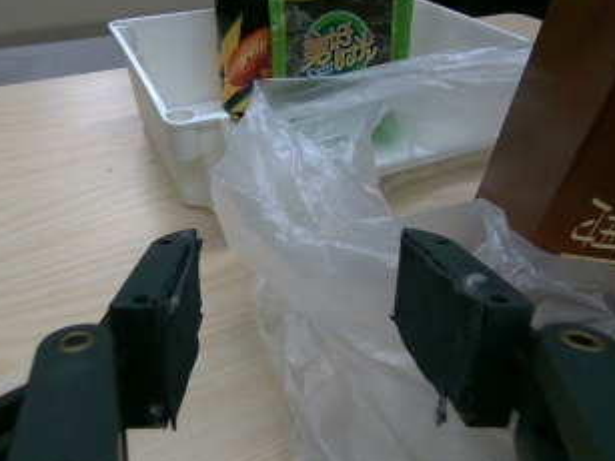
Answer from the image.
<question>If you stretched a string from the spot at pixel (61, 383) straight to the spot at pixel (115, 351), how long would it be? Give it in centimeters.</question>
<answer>1.3 centimeters</answer>
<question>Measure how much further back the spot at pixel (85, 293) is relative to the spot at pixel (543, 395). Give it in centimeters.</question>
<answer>17.3 centimeters</answer>
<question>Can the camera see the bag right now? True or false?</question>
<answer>true</answer>
